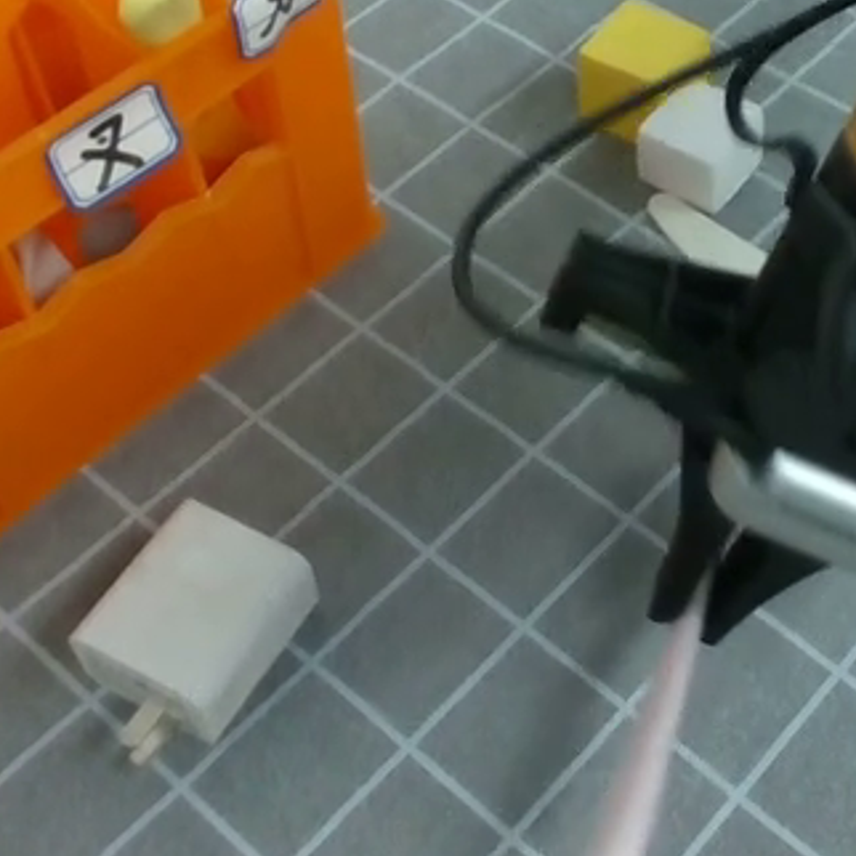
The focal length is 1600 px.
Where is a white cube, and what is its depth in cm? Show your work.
Pixel: (692, 158)
Endpoints: (658, 109), (737, 188)
Size in pixels = √((737 − 658)² + (188 − 109)²) = 112 px
Physical size ≈ 4.1 cm
Depth = focal length × physical size ÷ size in pixels = 1600 × 4.1 ÷ 112 = 58.6 cm
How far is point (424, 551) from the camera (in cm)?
49.9
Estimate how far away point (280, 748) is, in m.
0.457
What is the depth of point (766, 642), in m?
0.474
